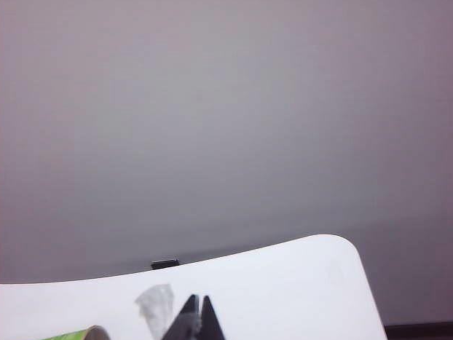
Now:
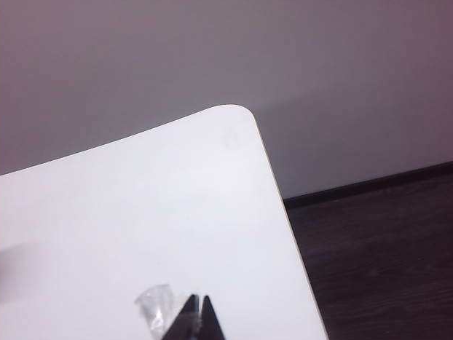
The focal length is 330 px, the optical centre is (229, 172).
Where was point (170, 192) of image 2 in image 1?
[273, 320]
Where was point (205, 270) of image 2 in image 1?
out of view
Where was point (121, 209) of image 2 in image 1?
[227, 329]
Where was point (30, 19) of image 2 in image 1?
[165, 142]
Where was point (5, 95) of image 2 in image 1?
[132, 197]
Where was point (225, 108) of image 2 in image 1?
[330, 239]
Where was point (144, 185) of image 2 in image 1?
[249, 307]
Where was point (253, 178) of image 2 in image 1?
[359, 321]
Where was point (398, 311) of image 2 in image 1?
out of view
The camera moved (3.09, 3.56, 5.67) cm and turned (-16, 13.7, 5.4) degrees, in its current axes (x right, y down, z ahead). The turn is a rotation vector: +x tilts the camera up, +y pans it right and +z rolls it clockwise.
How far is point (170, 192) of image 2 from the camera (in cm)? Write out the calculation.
Match in image 1: (273, 320)
Lens distortion: small
With the camera's turn undone = (273, 320) rotated by (16, -13.7, -5.4) degrees = (201, 218)
Disparity in x = 201 - 170 = 31 px
Pixels from centre = 201 - 229 = -28 px
Depth = (focal length · move right - pixels from centre · move ahead) / disparity = (330 · 3.09 - (-28) · 5.67) / 31 = (1019.7 - (-158.76)) / 31 = 1178.46 / 31 = 38.0 cm
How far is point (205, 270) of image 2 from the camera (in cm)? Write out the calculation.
Match in image 1: out of view, so can't triangulate
Depth ≈ 29.6 cm
